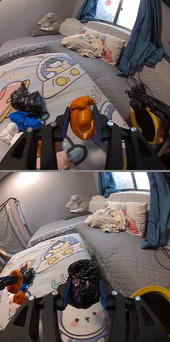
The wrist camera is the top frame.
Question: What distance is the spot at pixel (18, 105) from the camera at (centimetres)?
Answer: 16.6cm, roughly.

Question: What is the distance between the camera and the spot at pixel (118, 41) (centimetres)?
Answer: That's 81.6cm.

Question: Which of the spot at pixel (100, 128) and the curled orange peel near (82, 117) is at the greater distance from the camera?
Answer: The curled orange peel near (82, 117) is the more distant one.

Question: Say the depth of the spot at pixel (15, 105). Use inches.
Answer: Looks like 6.5in.

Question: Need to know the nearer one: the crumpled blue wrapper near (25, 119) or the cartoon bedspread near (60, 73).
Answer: The crumpled blue wrapper is closer.

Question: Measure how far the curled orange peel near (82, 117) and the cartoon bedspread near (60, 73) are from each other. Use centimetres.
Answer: They're about 27.5cm apart.

